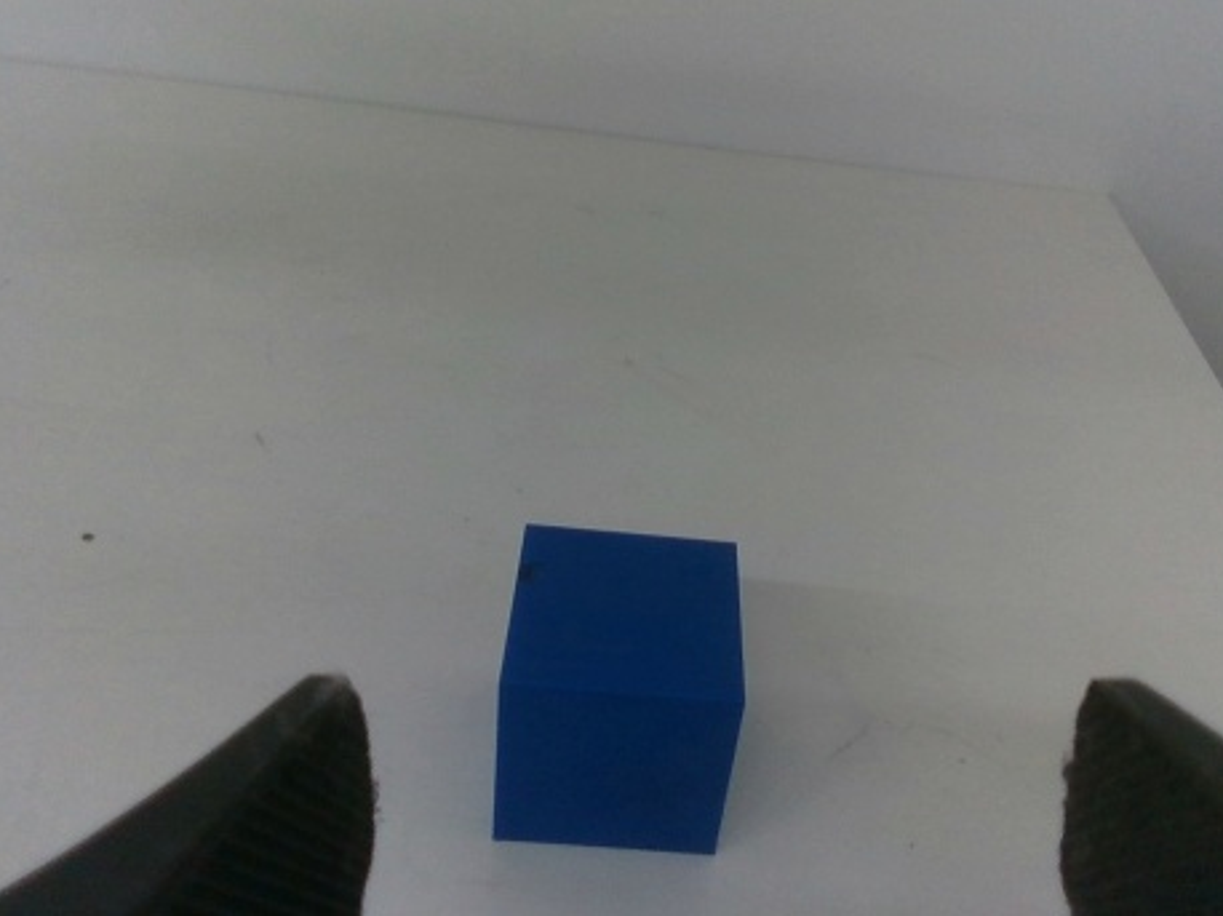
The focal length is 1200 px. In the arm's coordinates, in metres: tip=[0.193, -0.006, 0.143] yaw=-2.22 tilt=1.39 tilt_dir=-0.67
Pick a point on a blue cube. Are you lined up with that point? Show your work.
Blue cube: at (618, 682)
Spot straight below the gripper: below the image
Gap right in the image ≈ -0.007 m
Gap up in the image ≈ 0.095 m
Image right, in the arm's axes = (cos(yaw), sin(yaw)) = (cos(-2.22), sin(-2.22)) = (-0.605, -0.797)
Image up, in the arm's axes = (-sin(yaw), cos(yaw)) = (0.797, -0.605)
Move = gap right × image right + gap up × image up = -0.007 × (-0.605, -0.797) + 0.095 × (0.797, -0.605) = (0.080, -0.052) m
Goal = tip + move = (0.193, -0.006) + (0.080, -0.052) = (0.273, -0.058) m
Length of the move = √(0.080² + (-0.052)²) = 0.095 m
Lined up (within 0.02 m)? 0.095 ≥ 0.02, so no
